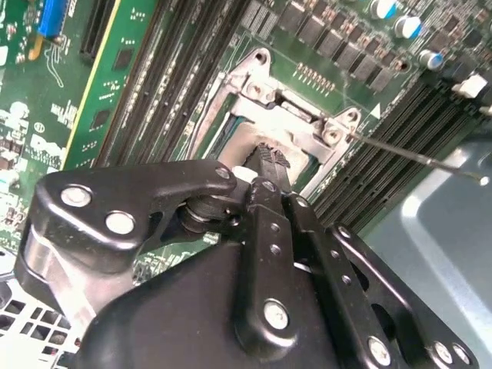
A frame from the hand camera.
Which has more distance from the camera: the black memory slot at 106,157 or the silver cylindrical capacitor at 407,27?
The black memory slot is farther.

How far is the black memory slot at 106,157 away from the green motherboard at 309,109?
Close to 11.1 centimeters.

